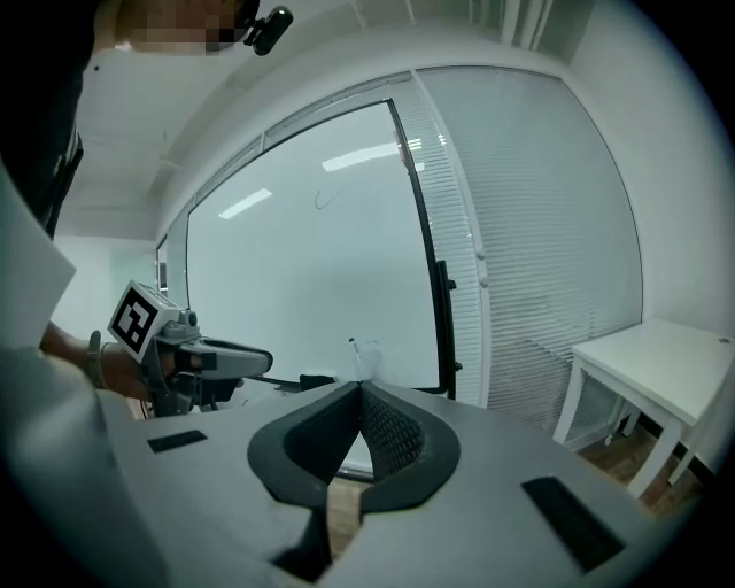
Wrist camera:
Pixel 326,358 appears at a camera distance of 48.3 cm.
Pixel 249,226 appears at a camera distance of 54.9 cm.
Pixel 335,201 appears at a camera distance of 45.6 cm.
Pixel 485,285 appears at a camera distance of 62.0 cm.
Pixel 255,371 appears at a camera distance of 17.1 cm.
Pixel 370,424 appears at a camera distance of 8.5 cm.
